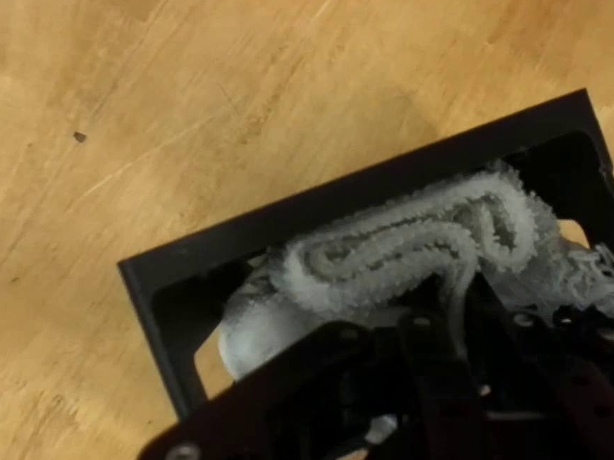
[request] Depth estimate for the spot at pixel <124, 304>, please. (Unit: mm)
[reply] roughly 272 mm
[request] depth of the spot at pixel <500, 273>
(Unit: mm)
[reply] roughly 152 mm
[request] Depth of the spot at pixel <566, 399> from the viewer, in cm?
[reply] roughly 8.8 cm
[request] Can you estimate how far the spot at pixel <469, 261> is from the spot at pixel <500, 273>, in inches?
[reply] roughly 0.5 in
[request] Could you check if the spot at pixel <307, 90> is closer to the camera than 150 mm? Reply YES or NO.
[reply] NO
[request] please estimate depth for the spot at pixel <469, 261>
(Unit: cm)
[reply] roughly 14.7 cm
